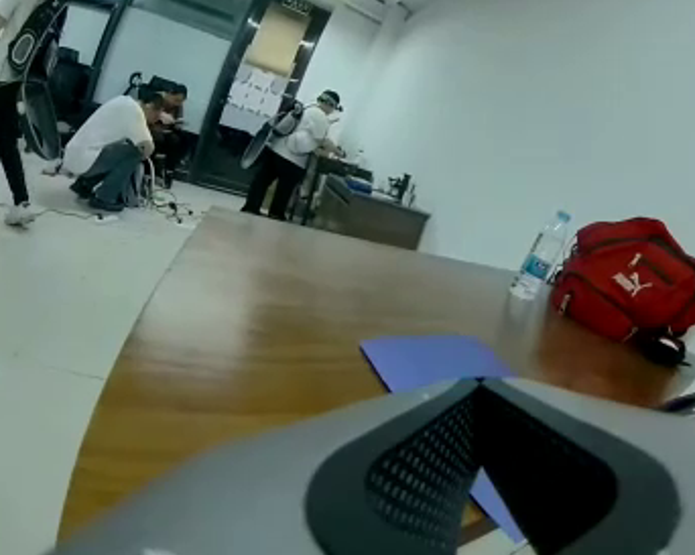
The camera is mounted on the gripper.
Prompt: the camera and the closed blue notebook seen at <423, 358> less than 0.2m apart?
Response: No.

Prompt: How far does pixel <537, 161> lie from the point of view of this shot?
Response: Estimated at 0.97m.

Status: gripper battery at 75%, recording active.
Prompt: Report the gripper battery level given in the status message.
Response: 75%

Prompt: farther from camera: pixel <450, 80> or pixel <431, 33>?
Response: Pixel <431, 33> sits farther back.

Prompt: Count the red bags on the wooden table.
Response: There is one red bag on the table.

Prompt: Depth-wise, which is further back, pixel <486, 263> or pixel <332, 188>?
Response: Pixel <332, 188> is further away.

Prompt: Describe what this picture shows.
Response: A tilted view across a wooden table with a red bag, a plastic bottle and a flat bluish-purple item on it, with gripper parts in the foreground and several people busy in a white-walled room behind.

